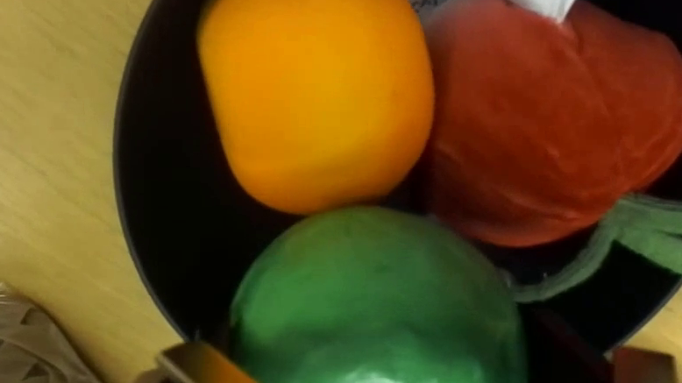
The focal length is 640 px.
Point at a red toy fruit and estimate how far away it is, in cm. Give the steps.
Position in the image: (558, 112)
Edges: (559, 240), (560, 21)
Apparent size = √((560 - 559)² + (240 - 21)²) = 219 px
Physical size ≈ 5.7 cm
Distance = focal length × physical size / apparent size = 640 × 5.7 / 219 = 16.7 cm
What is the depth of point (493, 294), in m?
0.147
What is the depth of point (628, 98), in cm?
16.0
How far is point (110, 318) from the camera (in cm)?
26.9
